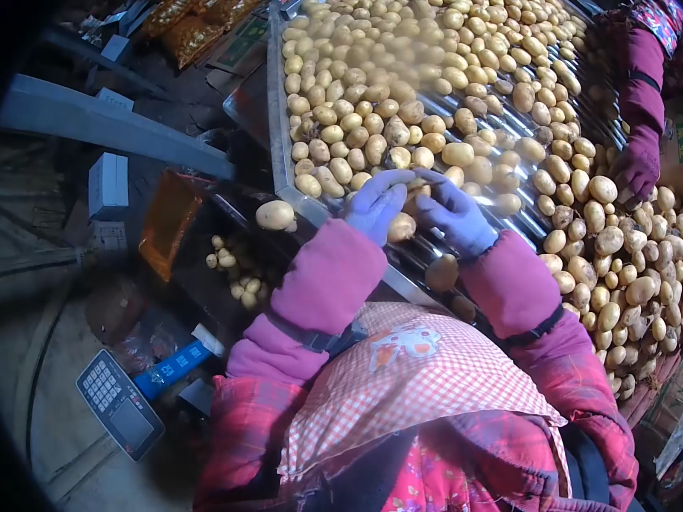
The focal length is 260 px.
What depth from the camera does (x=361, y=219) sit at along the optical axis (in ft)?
0.869

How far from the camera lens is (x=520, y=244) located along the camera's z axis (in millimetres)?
244

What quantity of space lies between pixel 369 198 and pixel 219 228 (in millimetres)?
592

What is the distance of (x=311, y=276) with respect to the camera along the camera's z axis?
0.254m

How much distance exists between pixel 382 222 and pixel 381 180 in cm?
5.8

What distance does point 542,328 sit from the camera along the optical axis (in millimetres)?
240

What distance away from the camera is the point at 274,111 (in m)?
0.405

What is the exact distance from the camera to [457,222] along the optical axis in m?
0.275

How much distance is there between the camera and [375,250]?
0.899ft

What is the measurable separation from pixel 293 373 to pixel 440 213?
0.244m

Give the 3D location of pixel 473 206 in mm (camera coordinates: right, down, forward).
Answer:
(153, -59, 275)

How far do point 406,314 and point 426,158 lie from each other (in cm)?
23.8

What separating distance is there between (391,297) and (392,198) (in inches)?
6.91

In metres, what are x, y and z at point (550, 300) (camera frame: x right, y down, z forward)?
(0.243, 0.051, 0.232)

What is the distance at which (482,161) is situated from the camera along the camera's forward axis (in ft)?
1.178

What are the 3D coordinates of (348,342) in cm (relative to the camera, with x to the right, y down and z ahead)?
(0.7, 10.8, 31.8)

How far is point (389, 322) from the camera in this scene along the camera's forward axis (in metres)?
0.353

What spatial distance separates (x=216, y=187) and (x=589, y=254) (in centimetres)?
144.7
